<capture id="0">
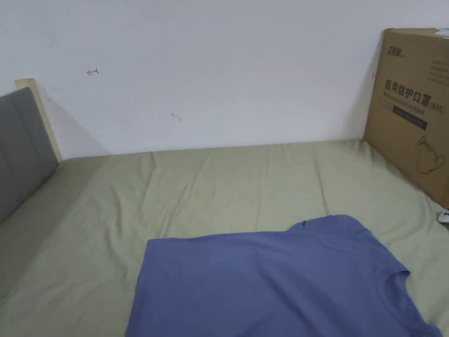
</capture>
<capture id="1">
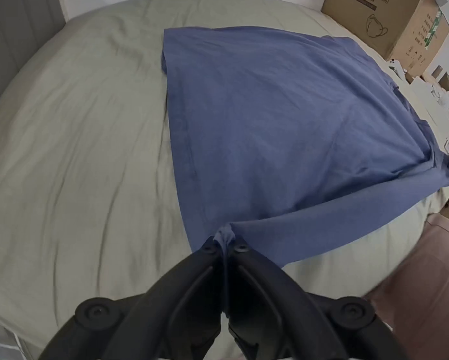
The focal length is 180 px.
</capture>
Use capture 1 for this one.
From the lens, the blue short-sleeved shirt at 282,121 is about 20.9 centimeters away.
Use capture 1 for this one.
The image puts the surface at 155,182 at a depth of 16.2 centimeters.
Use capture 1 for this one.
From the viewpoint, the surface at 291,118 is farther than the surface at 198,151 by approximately 3.4 centimeters.
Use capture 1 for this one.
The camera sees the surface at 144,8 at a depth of 40.1 centimeters.
